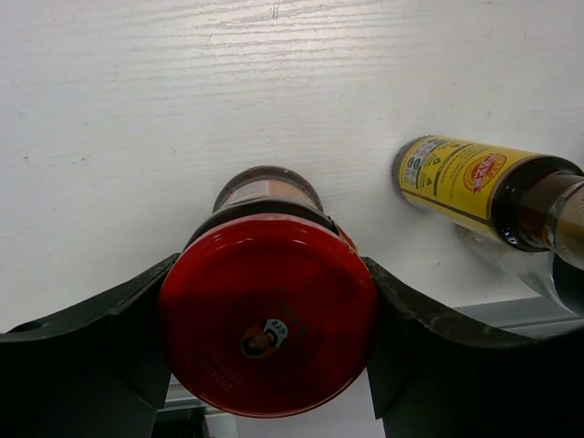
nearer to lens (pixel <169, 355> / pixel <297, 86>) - pixel <169, 355>
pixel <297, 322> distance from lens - 101 mm
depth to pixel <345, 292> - 100 mm
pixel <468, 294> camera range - 256 mm
